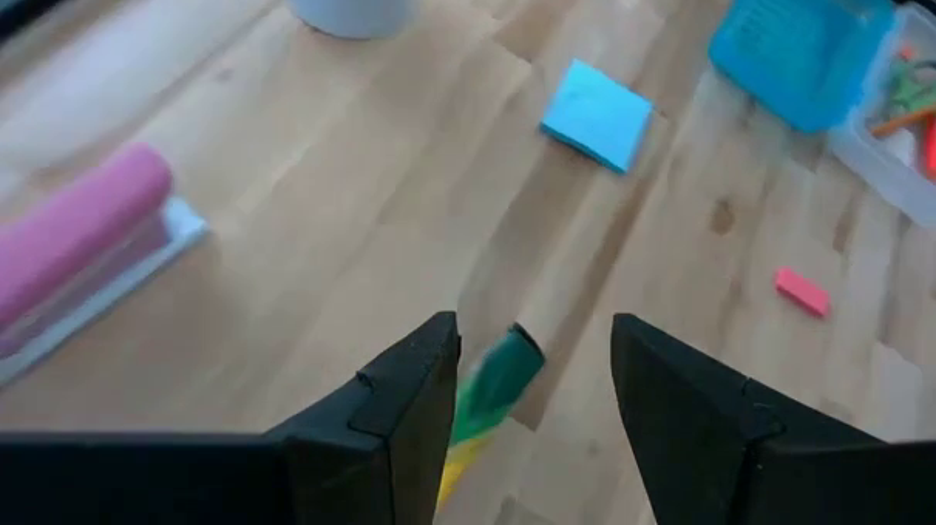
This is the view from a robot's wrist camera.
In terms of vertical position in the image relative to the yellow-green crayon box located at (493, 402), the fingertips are further up.
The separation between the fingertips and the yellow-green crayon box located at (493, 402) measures 144 mm.
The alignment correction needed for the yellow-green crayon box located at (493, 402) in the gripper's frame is 13 mm left and 96 mm down.
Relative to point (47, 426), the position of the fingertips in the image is higher.
